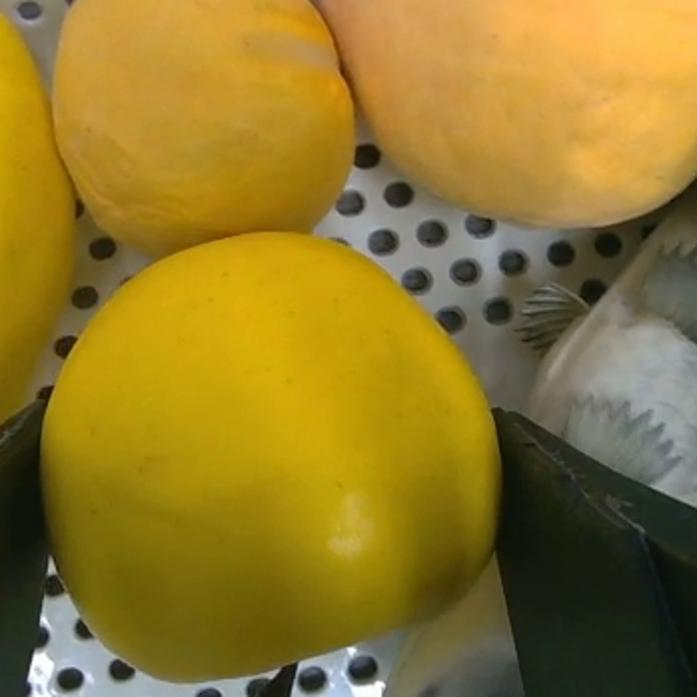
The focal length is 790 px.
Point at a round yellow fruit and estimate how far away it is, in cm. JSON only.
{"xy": [270, 452], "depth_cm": 10.7}
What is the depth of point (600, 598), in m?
0.096
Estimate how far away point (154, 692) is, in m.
0.172
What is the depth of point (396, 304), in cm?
12.5
